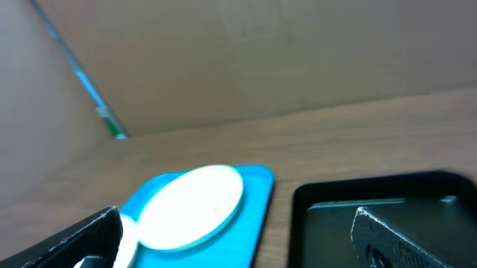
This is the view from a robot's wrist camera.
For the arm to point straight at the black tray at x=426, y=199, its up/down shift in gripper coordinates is 11.4 centimeters down.
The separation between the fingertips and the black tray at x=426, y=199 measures 28.8 centimeters.
